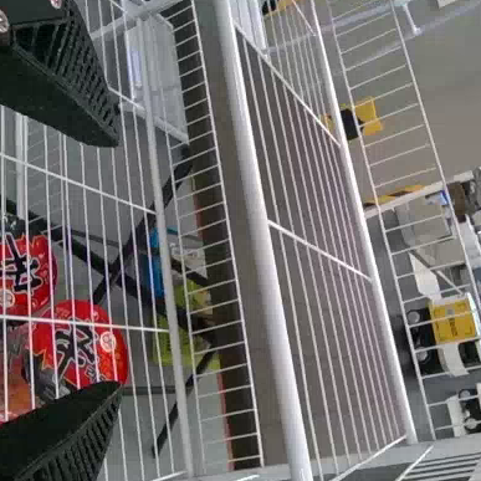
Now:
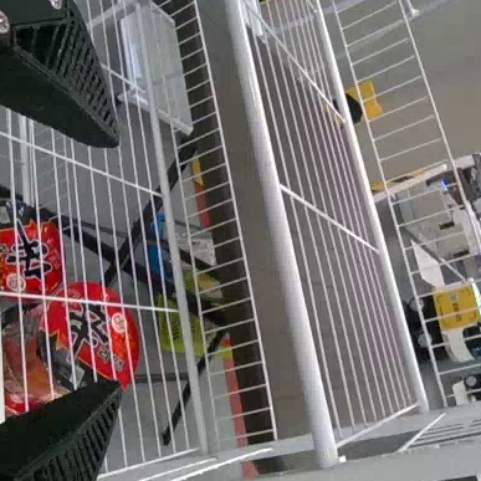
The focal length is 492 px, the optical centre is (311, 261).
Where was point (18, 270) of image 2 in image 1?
[4, 285]
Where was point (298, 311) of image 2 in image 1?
[283, 351]
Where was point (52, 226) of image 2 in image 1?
[44, 241]
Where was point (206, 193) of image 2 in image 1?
[201, 212]
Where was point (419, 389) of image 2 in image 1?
[407, 420]
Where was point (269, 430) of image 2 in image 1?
[255, 456]
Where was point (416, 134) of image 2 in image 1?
[416, 150]
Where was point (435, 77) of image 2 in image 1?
[435, 95]
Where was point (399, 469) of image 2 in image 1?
out of view
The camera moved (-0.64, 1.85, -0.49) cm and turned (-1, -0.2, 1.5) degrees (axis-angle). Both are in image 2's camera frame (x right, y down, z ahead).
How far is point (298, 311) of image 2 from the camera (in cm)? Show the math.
Same point in image 1: (283, 351)
Lens distortion: small
With the camera's turn undone = (283, 351) rotated by (1, 0.2, -1.5) degrees = (287, 343)
Parallax in y = 343 - 311 = 32 px
Pixels from centre = 343 - 261 = 82 px
Depth = (focal length · move down - pixels from centre · move ahead) / parallax = (492 · 1.85 - 82 · (-0.49)) / 32 = (910.2 - (-40.18)) / 32 = 950.38 / 32 = 29.7 cm
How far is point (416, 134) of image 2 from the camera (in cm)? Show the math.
Same point in image 1: (416, 150)
Lens distortion: small
With the camera's turn undone = (416, 150) rotated by (1, 0.2, -1.5) degrees = (415, 138)
Parallax in y = 138 - 134 = 4 px, too small to triangulate
Estimated depth ≈ 201.1 cm
